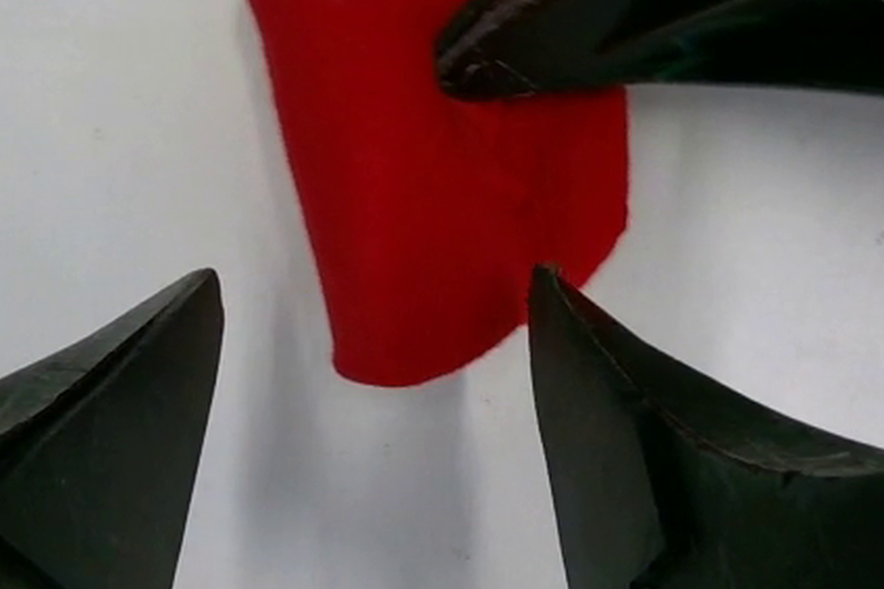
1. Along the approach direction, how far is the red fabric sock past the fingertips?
25mm
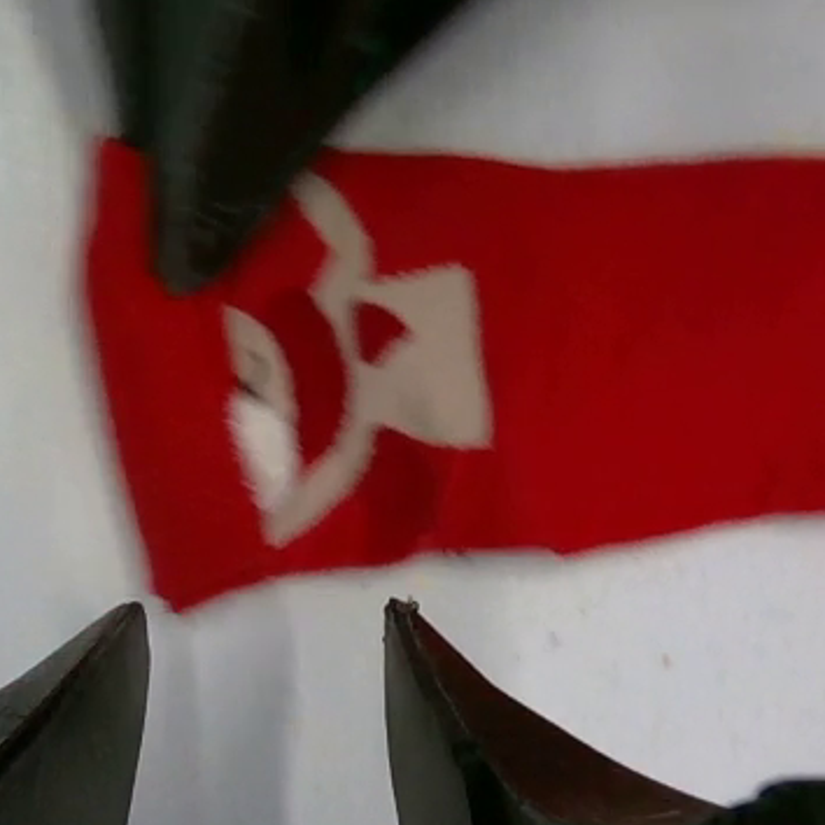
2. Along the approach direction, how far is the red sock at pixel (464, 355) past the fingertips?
64mm
